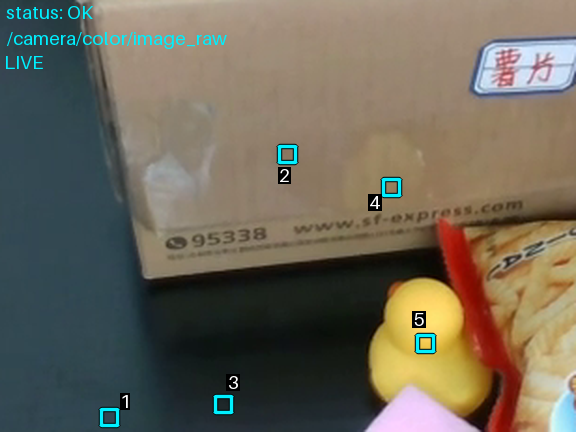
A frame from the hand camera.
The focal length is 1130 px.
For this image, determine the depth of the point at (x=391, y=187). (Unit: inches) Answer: about 17.3 inches
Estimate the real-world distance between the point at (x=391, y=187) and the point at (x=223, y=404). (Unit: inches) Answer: about 4.3 inches
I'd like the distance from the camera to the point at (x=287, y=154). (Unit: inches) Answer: about 16.3 inches
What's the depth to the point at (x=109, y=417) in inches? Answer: about 17.3 inches
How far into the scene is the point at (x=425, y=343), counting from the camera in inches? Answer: about 16.6 inches
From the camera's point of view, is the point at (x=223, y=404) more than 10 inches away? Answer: yep
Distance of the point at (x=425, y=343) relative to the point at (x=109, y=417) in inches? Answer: about 5.0 inches
